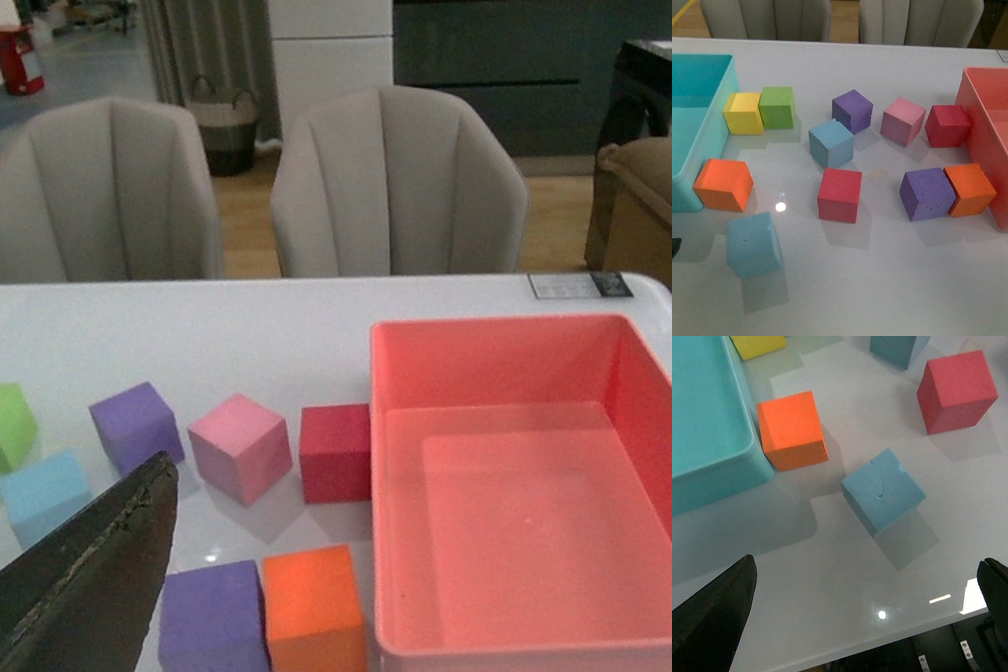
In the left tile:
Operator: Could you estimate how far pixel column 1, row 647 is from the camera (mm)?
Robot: 64 mm
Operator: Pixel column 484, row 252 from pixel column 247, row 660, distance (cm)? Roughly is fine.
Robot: 85 cm
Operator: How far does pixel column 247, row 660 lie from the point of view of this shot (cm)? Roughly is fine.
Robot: 39 cm
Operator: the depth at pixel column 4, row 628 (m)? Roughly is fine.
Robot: 0.07 m
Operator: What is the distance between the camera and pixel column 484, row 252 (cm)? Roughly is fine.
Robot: 109 cm
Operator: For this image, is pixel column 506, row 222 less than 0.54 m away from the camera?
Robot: Nope
